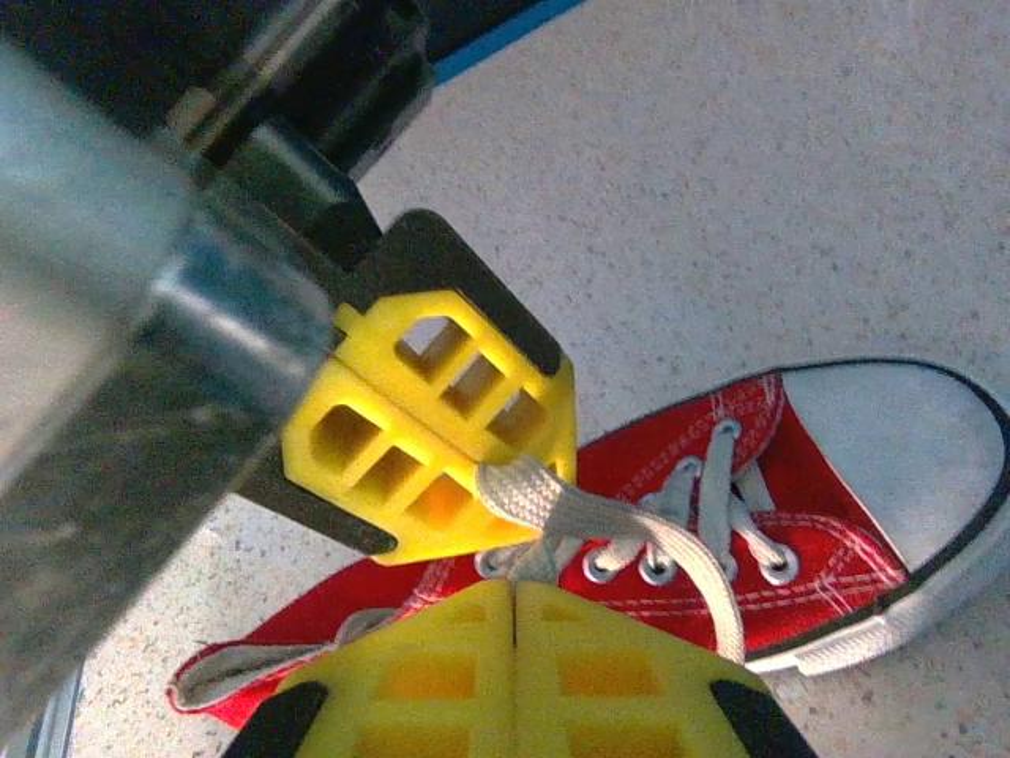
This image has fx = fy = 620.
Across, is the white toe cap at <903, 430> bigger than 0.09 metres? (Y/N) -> N
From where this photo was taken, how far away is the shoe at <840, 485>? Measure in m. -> 0.162
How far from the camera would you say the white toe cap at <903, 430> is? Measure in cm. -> 16.1
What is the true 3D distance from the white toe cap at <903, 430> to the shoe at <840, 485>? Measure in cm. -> 2.2
